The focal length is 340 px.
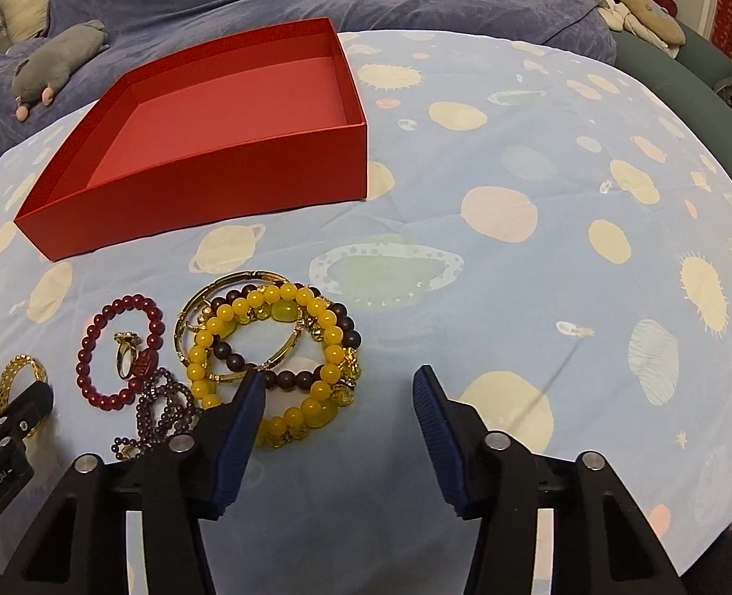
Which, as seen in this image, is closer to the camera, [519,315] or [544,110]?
[519,315]

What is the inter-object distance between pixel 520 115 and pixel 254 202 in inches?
8.90

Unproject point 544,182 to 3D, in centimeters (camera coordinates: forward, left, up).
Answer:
(19.5, -11.9, 7.5)

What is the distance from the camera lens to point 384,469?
0.389 ft

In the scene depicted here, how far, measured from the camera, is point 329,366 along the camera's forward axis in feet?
0.41

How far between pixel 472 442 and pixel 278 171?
0.478 feet

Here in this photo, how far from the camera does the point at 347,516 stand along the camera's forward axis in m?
0.11

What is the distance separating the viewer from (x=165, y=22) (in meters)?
0.74

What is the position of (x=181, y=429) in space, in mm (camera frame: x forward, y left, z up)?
(121, 77, -56)

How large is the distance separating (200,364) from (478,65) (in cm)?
37.7

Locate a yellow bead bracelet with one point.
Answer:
[278,362]

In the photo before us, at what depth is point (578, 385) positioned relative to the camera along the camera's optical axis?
0.13 meters

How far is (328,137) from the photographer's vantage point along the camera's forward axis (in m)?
0.14

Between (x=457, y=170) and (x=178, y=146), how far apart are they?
0.708 feet

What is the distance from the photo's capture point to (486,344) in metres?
0.14

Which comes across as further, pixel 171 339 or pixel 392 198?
pixel 392 198

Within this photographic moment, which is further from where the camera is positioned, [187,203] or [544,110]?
[544,110]

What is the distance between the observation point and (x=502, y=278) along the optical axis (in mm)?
159
